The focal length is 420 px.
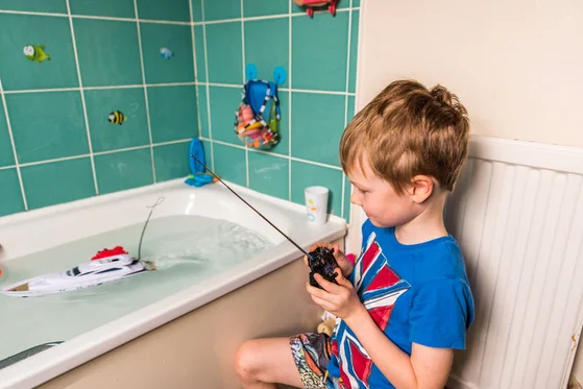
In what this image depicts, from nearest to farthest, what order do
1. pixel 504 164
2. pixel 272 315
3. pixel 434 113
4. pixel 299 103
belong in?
1. pixel 434 113
2. pixel 504 164
3. pixel 272 315
4. pixel 299 103

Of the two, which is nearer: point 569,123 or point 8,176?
point 569,123

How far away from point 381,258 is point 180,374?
51cm

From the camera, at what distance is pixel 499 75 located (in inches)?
36.4

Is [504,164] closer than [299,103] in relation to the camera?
Yes

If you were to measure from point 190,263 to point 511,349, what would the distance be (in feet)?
3.00

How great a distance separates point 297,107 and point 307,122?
6cm

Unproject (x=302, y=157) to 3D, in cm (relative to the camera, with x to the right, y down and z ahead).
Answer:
(4, -12, 140)

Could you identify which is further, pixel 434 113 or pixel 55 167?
pixel 55 167

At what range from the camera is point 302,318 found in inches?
49.9

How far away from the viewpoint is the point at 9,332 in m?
1.01

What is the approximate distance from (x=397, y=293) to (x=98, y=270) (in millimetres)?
845

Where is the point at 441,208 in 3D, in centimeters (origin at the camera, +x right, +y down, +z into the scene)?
(29, 3, 81)

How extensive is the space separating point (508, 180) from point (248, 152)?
36.4 inches

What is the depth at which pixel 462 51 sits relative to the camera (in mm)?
966

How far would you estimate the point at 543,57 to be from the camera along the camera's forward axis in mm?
858

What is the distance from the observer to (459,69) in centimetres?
98

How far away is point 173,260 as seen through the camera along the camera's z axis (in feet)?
4.49

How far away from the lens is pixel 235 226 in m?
1.56

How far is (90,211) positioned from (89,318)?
20.1 inches

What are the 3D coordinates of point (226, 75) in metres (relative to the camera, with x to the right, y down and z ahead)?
(-0.24, -0.44, 1.57)

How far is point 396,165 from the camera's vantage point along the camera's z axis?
727 millimetres

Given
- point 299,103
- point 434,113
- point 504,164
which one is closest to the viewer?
point 434,113
